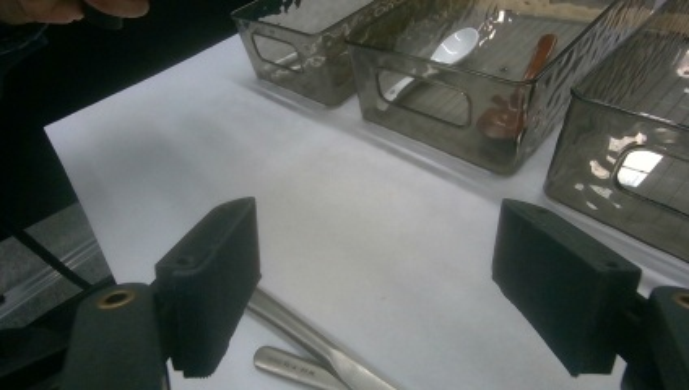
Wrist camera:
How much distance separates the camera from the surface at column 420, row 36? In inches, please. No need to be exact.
14 in

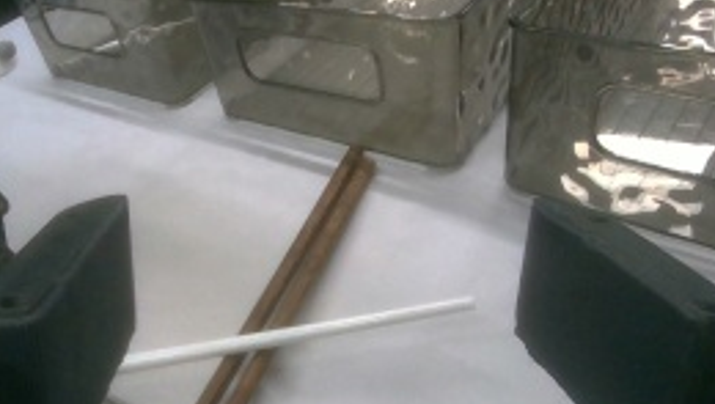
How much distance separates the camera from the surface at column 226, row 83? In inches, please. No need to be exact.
13 in

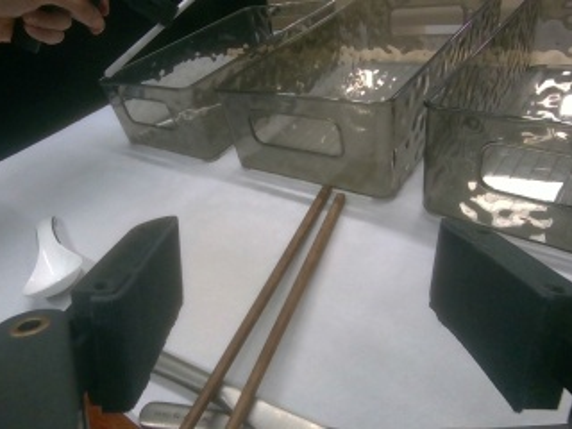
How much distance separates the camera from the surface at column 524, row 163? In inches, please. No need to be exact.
8 in

